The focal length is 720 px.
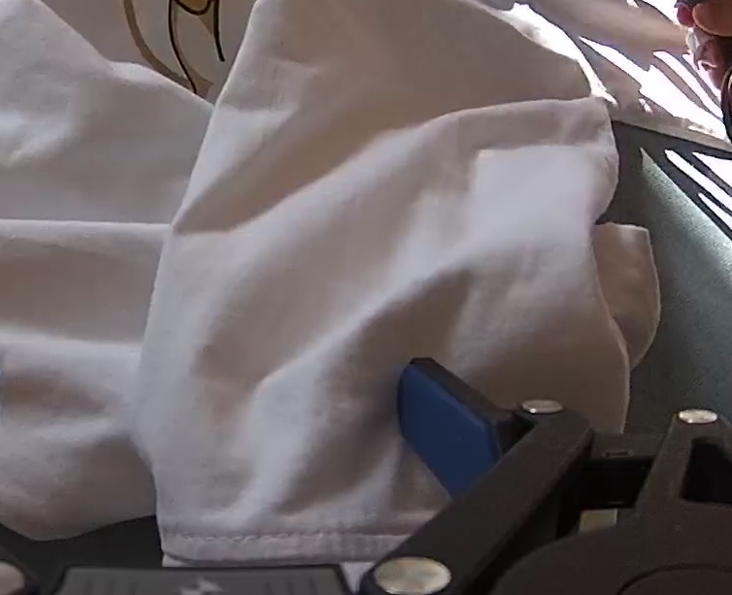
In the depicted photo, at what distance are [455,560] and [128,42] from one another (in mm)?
237

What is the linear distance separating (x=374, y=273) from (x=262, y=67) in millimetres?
74

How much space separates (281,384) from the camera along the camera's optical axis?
0.156m

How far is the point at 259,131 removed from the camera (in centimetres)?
19.7

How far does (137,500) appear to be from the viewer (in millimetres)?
168

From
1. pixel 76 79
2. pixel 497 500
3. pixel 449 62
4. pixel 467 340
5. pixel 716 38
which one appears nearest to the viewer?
pixel 497 500

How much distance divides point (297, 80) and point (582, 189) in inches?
3.54

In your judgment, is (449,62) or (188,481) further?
(449,62)

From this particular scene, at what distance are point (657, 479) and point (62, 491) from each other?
134 millimetres

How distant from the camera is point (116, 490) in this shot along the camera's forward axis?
0.165m

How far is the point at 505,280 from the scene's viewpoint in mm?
170

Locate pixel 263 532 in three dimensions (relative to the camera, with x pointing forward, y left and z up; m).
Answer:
(0.139, 0.019, -0.047)

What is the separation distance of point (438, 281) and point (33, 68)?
0.162 meters

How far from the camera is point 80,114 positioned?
0.219 m

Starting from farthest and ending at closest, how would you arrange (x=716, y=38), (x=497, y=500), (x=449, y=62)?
1. (x=716, y=38)
2. (x=449, y=62)
3. (x=497, y=500)

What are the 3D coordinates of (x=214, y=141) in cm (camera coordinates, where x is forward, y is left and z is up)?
(19.5, 4.2, 4.4)

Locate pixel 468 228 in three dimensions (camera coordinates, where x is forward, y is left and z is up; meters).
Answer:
(0.191, -0.027, 0.018)

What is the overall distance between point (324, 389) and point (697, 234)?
244 mm

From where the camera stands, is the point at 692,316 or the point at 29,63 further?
the point at 692,316

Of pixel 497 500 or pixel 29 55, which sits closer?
pixel 497 500

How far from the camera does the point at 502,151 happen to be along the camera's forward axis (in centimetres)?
21.5

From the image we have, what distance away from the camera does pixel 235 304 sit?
0.541ft

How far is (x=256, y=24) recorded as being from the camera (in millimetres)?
211
